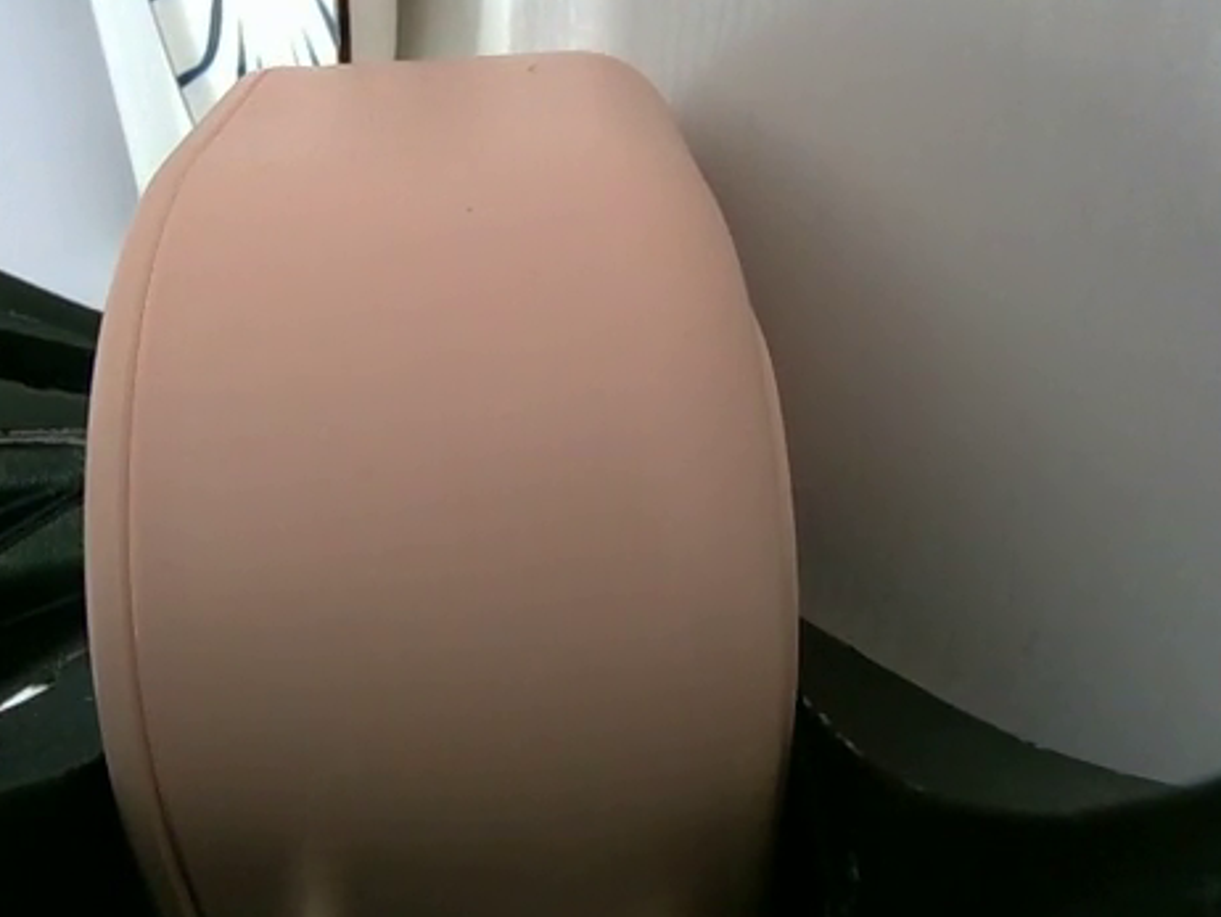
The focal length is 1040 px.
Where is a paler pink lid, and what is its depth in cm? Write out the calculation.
Location: (442, 566)
Edge pixels: (87, 550), (790, 536)
Size in pixels = √((790 − 87)² + (550 − 536)²) = 703 px
Physical size ≈ 5.2 cm
Distance from the camera = focal length × physical size ÷ size in pixels = 1040 × 5.2 ÷ 703 = 7.7 cm
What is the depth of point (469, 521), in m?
0.073
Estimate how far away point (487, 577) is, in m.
0.072
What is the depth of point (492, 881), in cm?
6.9
